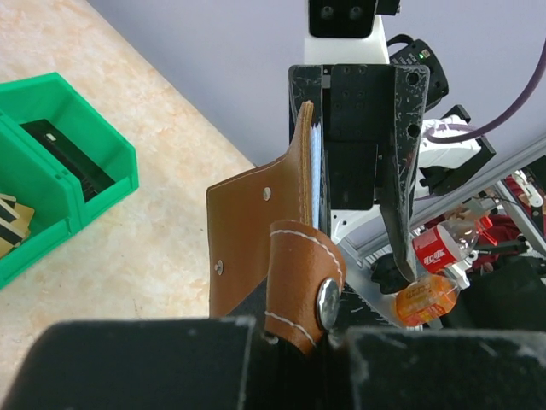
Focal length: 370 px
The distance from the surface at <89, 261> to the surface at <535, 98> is 869 mm.
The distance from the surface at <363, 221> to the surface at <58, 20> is 660 mm.
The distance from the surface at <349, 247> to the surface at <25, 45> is 811 mm.
